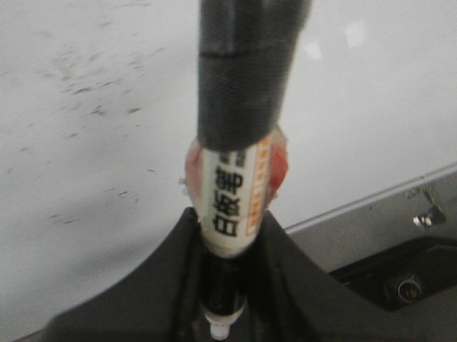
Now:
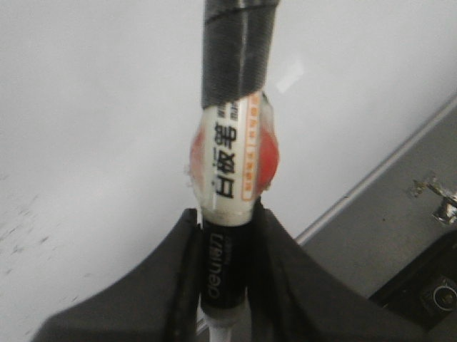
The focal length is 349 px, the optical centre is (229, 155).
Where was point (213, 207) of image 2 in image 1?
moved
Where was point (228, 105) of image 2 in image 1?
moved
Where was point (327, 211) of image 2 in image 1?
[396, 181]
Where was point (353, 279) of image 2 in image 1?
[322, 250]
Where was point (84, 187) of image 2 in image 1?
hidden
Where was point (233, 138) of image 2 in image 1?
moved
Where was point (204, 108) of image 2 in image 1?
moved
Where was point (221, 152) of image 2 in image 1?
moved
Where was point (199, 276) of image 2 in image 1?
on the gripper
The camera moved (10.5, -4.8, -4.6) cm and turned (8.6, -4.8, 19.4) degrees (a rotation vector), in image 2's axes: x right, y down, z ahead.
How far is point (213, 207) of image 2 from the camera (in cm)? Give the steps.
Same point in image 1: it moved, so can't triangulate
Depth by eye ≈ 10.2 cm
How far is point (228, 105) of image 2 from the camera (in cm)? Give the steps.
Same point in image 1: it moved, so can't triangulate
Depth by eye ≈ 9.0 cm
